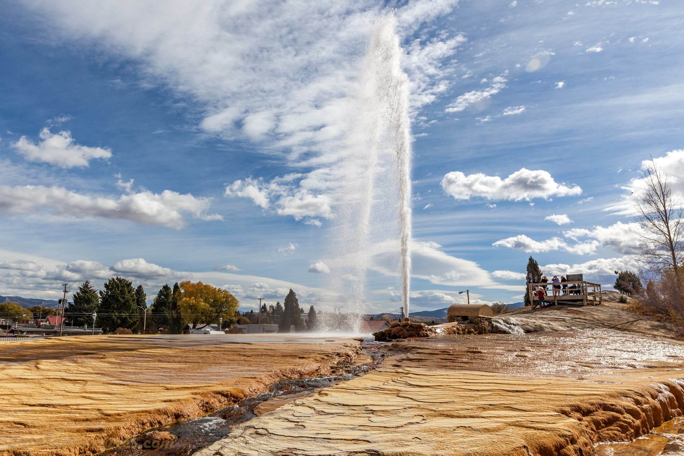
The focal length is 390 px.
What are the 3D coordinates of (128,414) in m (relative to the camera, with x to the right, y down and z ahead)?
(-2.06, 1.79, 3.80)

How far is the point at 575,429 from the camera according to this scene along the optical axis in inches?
120

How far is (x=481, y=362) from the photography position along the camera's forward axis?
6953 mm

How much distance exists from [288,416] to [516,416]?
196 centimetres

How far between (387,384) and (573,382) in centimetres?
224

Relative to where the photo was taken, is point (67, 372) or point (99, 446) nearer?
point (99, 446)

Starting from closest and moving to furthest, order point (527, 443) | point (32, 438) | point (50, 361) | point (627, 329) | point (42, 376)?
point (527, 443)
point (32, 438)
point (42, 376)
point (50, 361)
point (627, 329)

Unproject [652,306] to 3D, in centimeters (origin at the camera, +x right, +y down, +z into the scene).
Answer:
(1495, 379, 1905)

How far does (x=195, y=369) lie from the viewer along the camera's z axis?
6.30 meters

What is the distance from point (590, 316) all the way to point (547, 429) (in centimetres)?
1832

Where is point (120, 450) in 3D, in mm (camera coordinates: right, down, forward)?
(-1826, 1833, 3262)

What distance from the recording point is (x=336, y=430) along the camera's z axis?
10.2 feet

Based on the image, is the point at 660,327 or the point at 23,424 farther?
the point at 660,327

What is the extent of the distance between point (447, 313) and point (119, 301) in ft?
184

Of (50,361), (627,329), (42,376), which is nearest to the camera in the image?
(42,376)

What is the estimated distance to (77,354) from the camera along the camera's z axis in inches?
314

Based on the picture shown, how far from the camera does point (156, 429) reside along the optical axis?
373 cm

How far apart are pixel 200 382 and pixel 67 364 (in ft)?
9.82

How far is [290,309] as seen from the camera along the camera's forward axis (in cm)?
6334

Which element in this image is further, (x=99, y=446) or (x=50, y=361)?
(x=50, y=361)

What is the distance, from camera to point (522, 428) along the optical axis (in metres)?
2.98

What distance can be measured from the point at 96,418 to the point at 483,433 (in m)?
3.43

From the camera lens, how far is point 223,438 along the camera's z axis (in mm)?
3143
